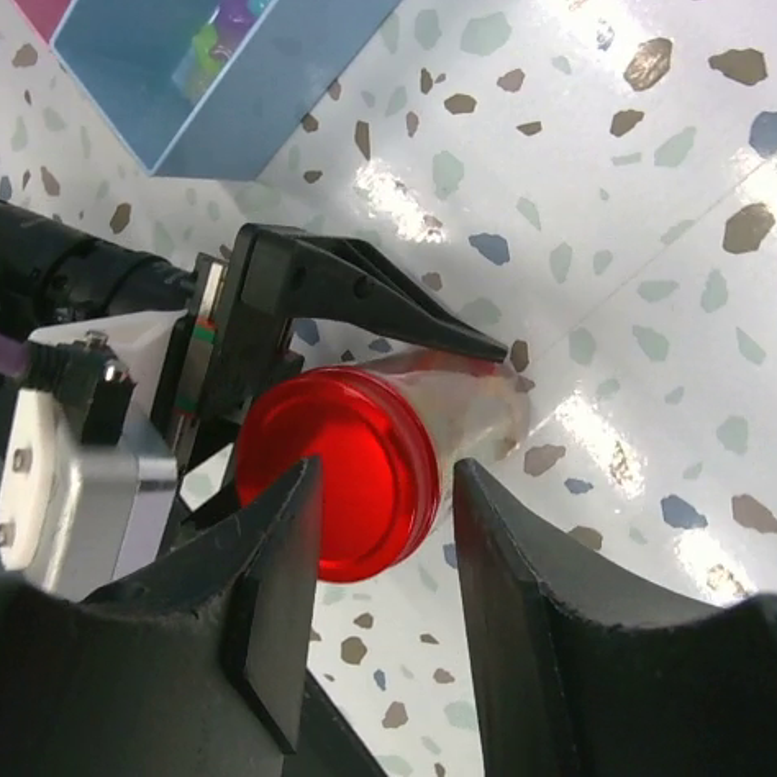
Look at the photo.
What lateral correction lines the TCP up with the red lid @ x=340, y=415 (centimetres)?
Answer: left: 1.3 centimetres
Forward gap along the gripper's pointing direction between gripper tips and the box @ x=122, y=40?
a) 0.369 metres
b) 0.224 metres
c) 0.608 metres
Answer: b)
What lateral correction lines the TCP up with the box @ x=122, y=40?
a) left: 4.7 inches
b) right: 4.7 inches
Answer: a)
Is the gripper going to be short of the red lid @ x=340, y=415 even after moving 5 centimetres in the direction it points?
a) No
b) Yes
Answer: a)
